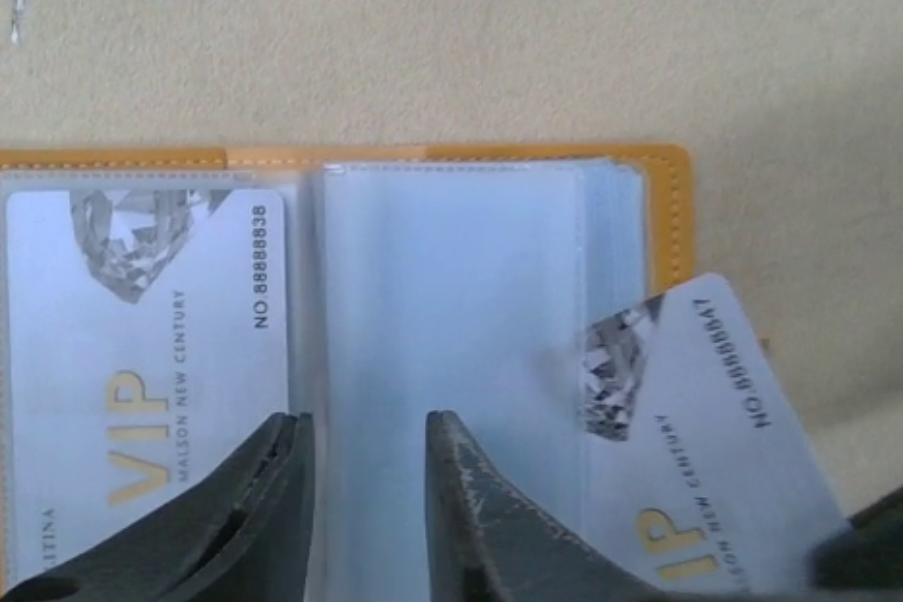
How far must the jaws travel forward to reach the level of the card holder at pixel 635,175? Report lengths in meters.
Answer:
0.055 meters.
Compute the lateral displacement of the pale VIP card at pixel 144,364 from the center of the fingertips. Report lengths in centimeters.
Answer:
Left: 4.6 centimeters.
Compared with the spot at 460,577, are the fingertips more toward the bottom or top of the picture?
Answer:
Top.
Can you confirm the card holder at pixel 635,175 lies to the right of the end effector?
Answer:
Yes.
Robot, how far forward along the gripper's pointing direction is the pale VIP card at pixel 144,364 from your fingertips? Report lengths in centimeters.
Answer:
2.0 centimeters.
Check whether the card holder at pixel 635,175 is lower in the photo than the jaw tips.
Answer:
No.
